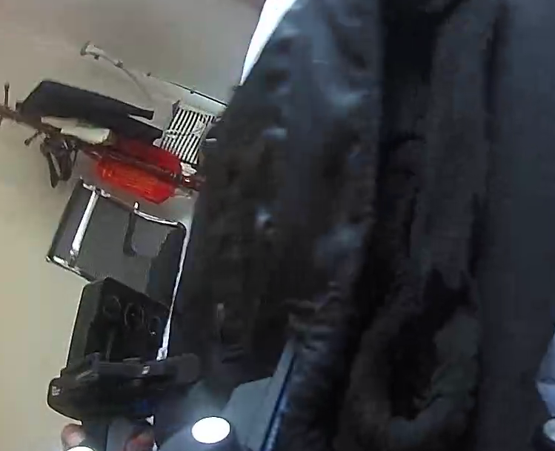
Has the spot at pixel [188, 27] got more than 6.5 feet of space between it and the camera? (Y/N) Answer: Y.
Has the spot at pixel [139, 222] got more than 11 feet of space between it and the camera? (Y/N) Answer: N.
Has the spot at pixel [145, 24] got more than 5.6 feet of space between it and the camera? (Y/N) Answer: Y.
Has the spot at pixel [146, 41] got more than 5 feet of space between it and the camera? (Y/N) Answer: Y.
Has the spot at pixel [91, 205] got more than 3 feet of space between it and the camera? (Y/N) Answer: Y.
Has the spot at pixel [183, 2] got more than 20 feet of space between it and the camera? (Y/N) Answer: N.
